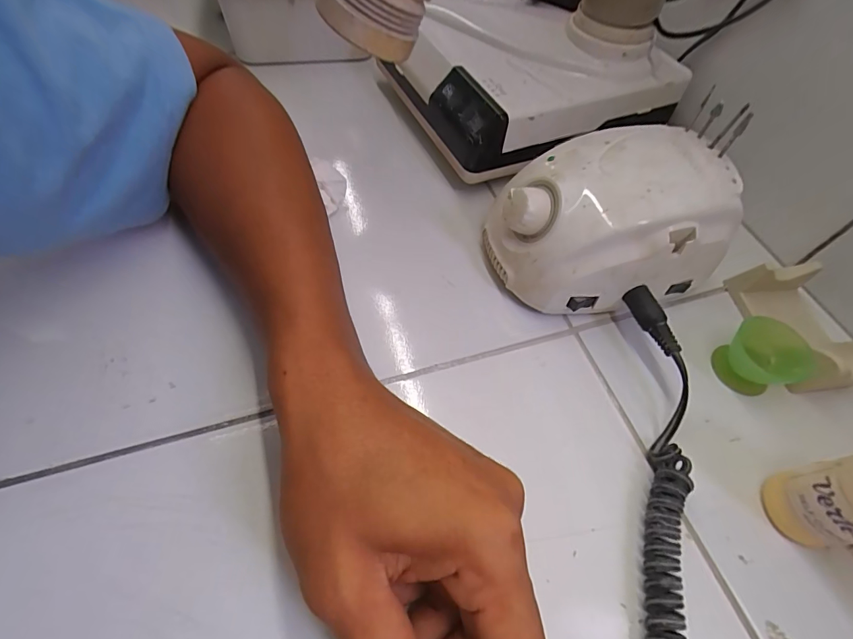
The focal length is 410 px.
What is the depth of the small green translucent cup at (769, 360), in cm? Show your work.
Opposite edges: (710, 357), (815, 357)
Physical size ≈ 6.5 cm
Apparent size = 815 − 710 = 105 px
Distance = focal length × physical size ÷ apparent size = 410 × 6.5 ÷ 105 = 25.4 cm
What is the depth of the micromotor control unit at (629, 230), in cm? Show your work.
Opposite edges: (484, 220), (741, 219)
Physical size ≈ 17.0 cm
Apparent size = √((741 − 484)² + (220 − 219)²) = 257 px
Distance = focal length × physical size ÷ apparent size = 410 × 17.0 ÷ 257 = 27.1 cm
